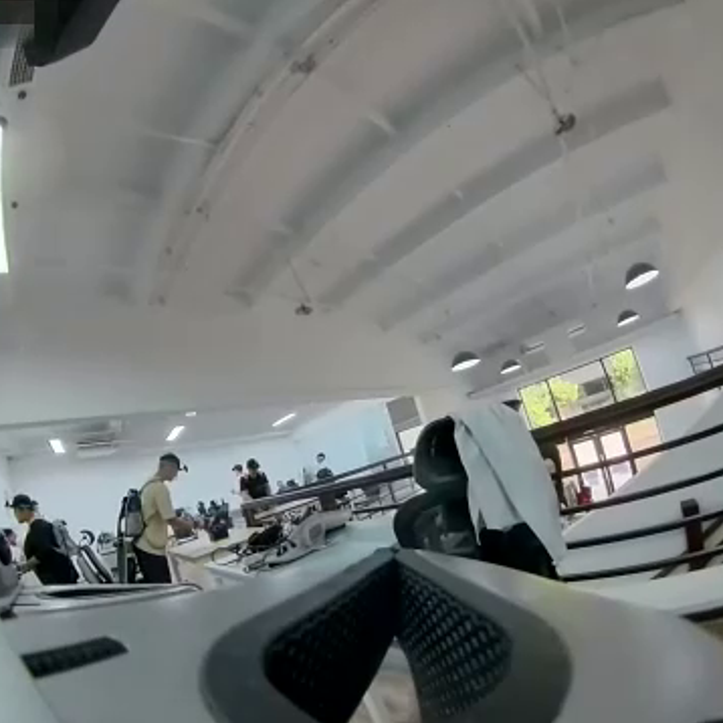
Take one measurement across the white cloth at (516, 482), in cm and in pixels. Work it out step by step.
True span ≈ 17.6 cm
Edge pixels: (468, 493), (547, 476)
Span in the image = √((547 - 468)² + (493 - 476)²) = 81 px
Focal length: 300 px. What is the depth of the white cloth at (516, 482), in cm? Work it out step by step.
Depth = focal length · true span / span in the image = 300 · 17.6 / 81 = 65.2 cm
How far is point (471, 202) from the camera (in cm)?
352.3
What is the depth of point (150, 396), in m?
3.298
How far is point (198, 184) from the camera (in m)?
1.988
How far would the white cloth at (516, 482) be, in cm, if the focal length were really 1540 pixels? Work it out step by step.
Depth = focal length · true span / span in the image = 1540 · 17.6 / 81 = 334.6 cm
